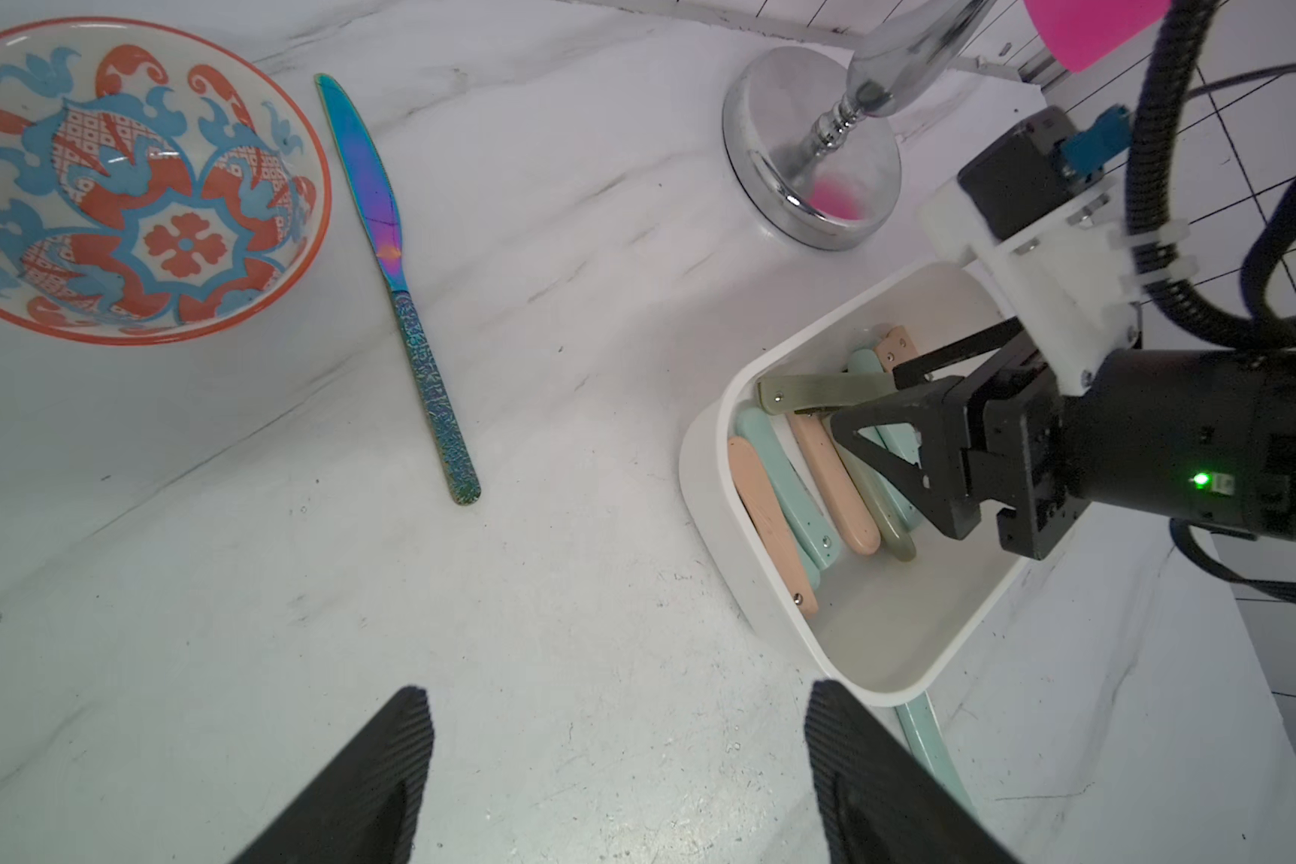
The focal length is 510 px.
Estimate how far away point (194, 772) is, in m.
0.190
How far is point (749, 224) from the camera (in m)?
0.348
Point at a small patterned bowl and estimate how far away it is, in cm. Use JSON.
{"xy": [110, 181], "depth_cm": 21.1}
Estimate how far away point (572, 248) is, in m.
0.296
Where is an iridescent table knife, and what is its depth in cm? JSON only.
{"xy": [366, 175], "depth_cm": 25.9}
